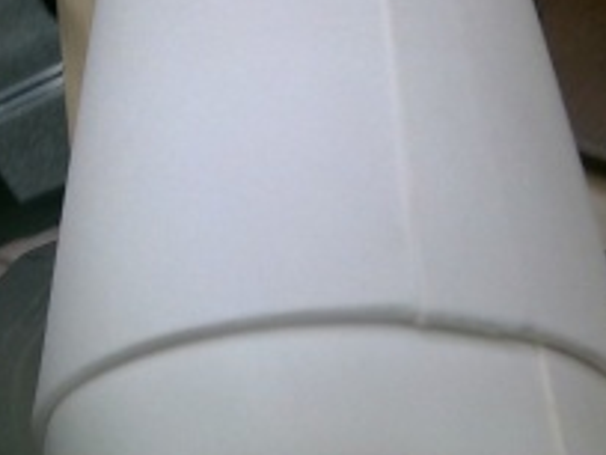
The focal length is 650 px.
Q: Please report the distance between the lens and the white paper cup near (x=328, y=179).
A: ~57 mm
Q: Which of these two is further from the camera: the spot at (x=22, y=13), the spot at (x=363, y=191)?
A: the spot at (x=22, y=13)
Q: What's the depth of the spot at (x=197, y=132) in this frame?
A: ~61 mm
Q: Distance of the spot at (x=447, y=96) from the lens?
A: ~65 mm
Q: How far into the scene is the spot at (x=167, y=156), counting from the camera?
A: ~61 mm
